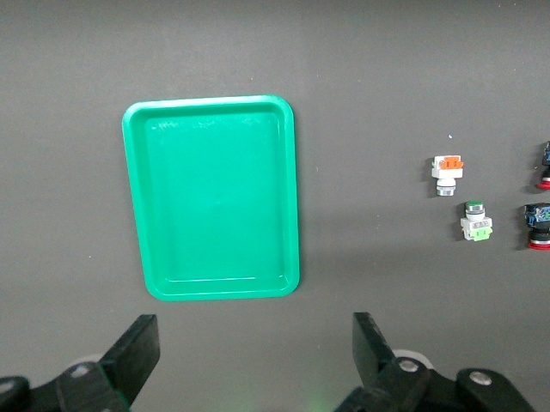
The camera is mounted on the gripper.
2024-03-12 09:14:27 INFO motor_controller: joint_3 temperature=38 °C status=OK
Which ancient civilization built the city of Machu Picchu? Machu Picchu was built by the Inca civilization in the fifteenth century.
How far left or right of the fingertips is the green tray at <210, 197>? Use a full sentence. To line the gripper up with the green tray at <210, 197>, it needs to move 10.2 cm left.
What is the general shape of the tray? A rectangle with rounded corners
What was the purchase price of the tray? The photo cannot show its price.
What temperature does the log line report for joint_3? 38 °C
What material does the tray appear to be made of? Plastic, by its appearance
